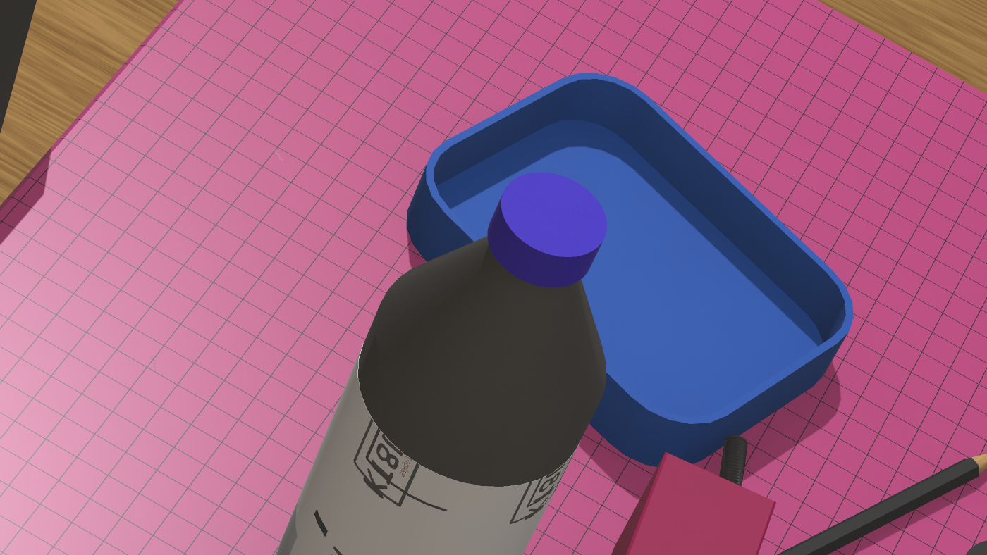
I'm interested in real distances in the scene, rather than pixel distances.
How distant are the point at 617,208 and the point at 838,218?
88 mm

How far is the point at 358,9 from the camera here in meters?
1.24

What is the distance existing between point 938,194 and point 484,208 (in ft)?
0.60

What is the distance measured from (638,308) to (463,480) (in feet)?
0.76

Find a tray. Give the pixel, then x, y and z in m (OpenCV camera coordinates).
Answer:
(663,267), at (0.059, -0.004, 1.199)

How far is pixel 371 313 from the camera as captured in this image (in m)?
1.15

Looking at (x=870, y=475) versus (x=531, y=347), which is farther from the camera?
(x=870, y=475)

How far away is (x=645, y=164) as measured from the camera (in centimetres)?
122.9

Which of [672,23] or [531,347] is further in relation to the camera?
[672,23]

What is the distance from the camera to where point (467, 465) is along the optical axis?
3.140 ft

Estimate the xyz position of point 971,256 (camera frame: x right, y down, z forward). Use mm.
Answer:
(174, -8, 1252)

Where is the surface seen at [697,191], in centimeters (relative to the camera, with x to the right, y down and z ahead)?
(7.2, -3.1, 121.8)

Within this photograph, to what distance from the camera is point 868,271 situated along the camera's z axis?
4.041 feet

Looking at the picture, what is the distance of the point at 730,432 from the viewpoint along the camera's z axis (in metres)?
1.15

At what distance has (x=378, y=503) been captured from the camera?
3.219 feet

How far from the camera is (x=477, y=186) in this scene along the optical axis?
1.20m

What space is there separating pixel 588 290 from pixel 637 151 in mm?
73

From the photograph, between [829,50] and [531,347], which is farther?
[829,50]
